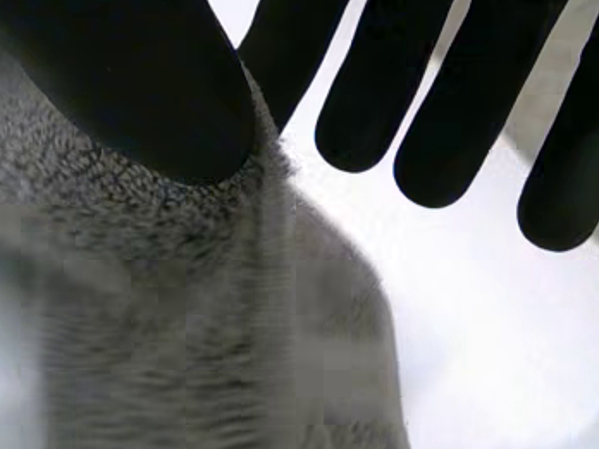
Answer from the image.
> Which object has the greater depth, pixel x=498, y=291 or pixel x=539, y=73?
pixel x=539, y=73
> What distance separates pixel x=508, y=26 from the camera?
12.7 centimeters
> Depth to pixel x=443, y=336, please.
36.7 centimeters
